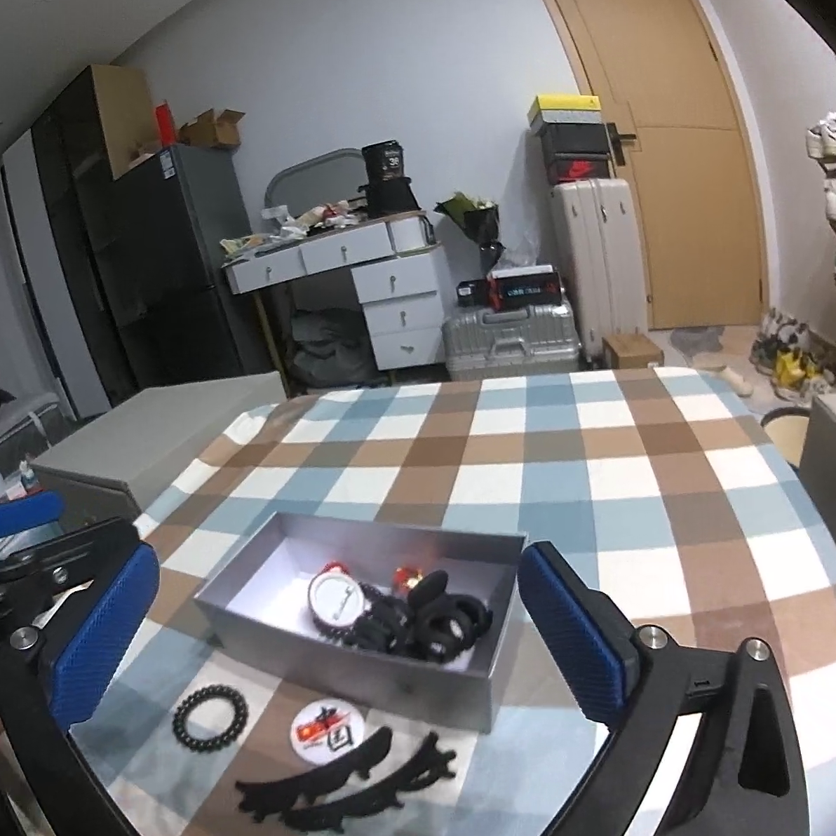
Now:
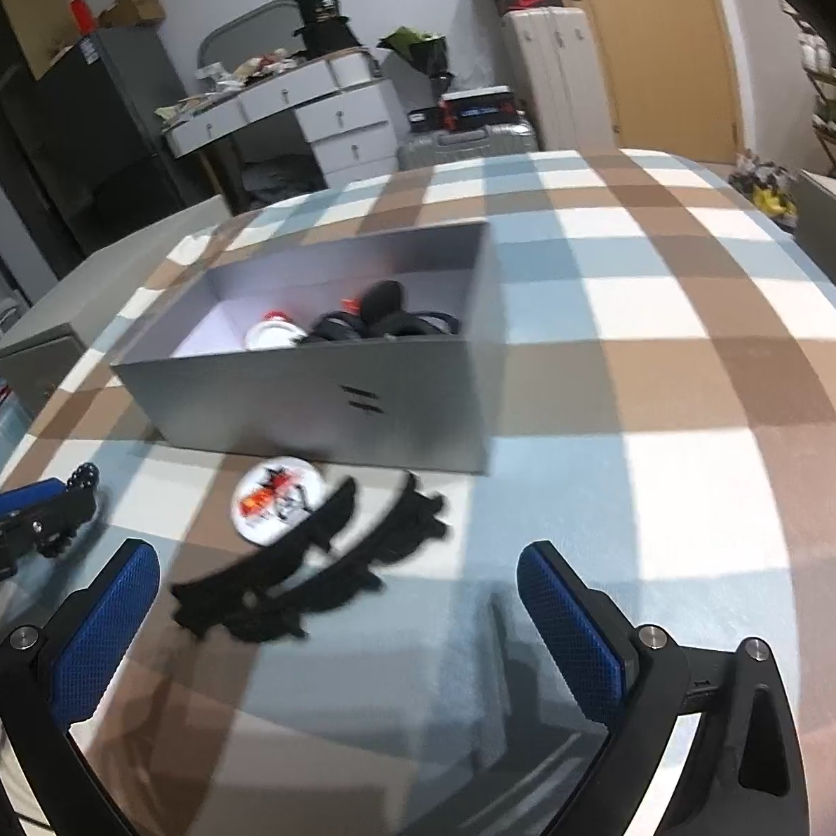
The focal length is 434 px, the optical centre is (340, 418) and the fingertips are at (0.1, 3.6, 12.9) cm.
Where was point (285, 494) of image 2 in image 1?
[336, 731]
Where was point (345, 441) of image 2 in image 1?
[383, 696]
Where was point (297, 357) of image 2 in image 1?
[354, 656]
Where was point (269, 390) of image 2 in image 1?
[327, 655]
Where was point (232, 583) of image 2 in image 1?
[288, 789]
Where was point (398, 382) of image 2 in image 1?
[434, 686]
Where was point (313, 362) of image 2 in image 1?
[366, 661]
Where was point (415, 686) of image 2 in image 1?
out of view
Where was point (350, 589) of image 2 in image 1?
[379, 806]
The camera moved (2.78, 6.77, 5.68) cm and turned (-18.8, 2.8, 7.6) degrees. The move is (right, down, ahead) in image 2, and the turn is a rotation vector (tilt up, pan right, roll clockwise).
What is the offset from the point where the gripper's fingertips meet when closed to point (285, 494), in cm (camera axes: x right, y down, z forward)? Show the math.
In image 1: (336, 731)
Lens distortion: too large to triangulate
Depth by eye ≈ 18.1 cm
Right of the camera = (x - centre x) × depth / focal length = (285 - 340) × 18.1 / 434 = -2.3 cm
Down from the camera = (y - centre y) × depth / focal length = (494 - 418) × 18.1 / 434 = 3.2 cm
From the fingertips = (right, down, depth) - fingertips = (-2.3, 3.2, 18.1) - (0.1, 3.6, 12.9) = (-2.4, -0.4, 5.2) cm
Between the fingers? no
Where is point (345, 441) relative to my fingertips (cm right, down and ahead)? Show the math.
In image 1: (383, 696)
Lens distortion: too large to triangulate
Depth by eye ≈ 17.6 cm
Right of the camera = (x - centre x) × depth / focal length = (345 - 340) × 17.6 / 434 = 0.2 cm
Down from the camera = (y - centre y) × depth / focal length = (441 - 418) × 17.6 / 434 = 0.9 cm
From the fingertips = (right, down, depth) - fingertips = (0.2, 0.9, 17.6) - (0.1, 3.6, 12.9) = (0.1, -2.7, 4.7) cm
Between the fingers? no
